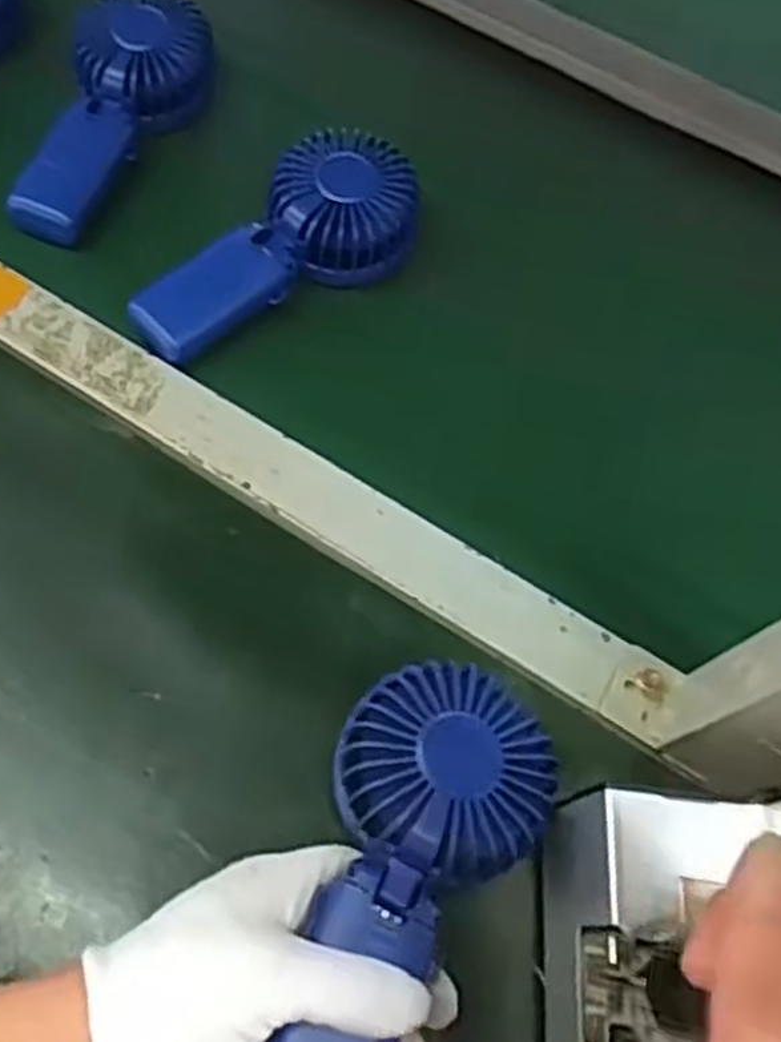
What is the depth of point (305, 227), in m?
0.50
